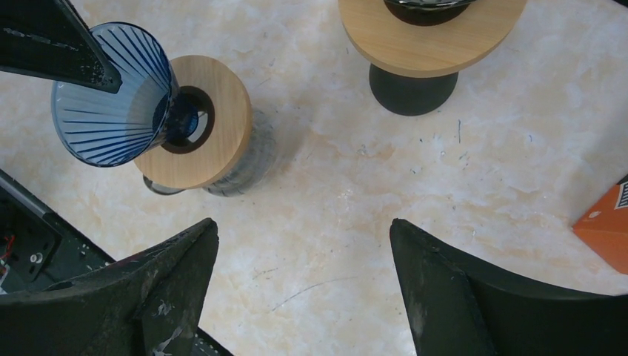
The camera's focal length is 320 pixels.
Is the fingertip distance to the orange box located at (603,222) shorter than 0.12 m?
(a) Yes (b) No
b
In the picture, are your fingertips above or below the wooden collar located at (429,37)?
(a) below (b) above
a
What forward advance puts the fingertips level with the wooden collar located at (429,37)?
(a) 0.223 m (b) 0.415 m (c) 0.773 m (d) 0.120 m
d
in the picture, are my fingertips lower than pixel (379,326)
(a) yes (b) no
b
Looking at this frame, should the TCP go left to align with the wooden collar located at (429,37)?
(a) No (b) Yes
a
